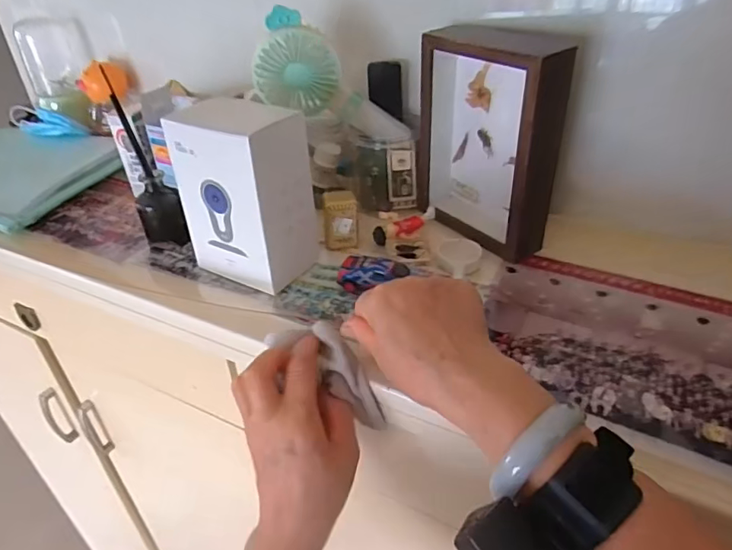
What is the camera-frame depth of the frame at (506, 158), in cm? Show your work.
Edge pixels: (505, 28), (505, 260)
Real size across the line of sight ≈ 22.8 cm
Size in pixels = 260 - 28 = 232 px
Focal length ≈ 520 px
Depth = focal length · real size / size in pixels = 520 · 22.8 / 232 = 51.1 cm
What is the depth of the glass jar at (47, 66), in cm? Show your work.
Edge pixels: (54, 17), (89, 128)
Real size across the line of sight ≈ 17.4 cm
Size in pixels = √((89 - 54)² + (128 - 17)²) = 116 px
Depth = focal length · real size / size in pixels = 520 · 17.4 / 116 = 78.0 cm
